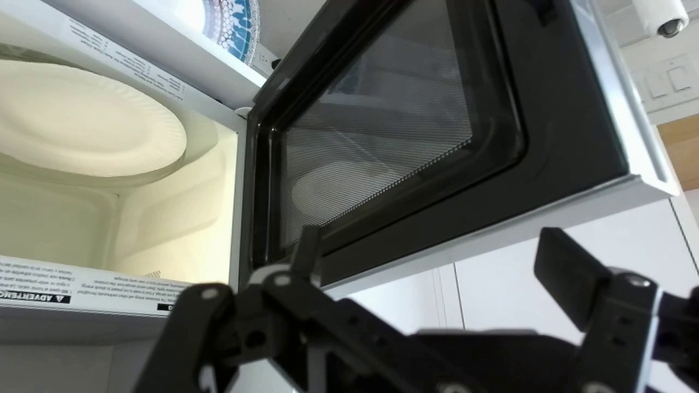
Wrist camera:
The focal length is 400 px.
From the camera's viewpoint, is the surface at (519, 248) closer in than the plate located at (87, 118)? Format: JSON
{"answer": false}

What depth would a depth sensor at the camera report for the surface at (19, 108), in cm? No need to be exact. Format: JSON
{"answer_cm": 42}

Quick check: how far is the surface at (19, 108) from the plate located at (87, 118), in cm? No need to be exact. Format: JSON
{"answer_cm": 6}

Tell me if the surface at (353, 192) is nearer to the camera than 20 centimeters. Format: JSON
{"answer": false}

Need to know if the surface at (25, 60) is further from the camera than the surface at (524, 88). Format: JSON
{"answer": true}

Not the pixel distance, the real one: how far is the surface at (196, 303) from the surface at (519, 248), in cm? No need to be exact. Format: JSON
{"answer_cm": 75}

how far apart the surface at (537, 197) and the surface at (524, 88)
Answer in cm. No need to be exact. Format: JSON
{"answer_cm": 5}

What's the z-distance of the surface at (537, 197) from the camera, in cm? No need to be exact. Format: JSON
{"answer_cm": 17}

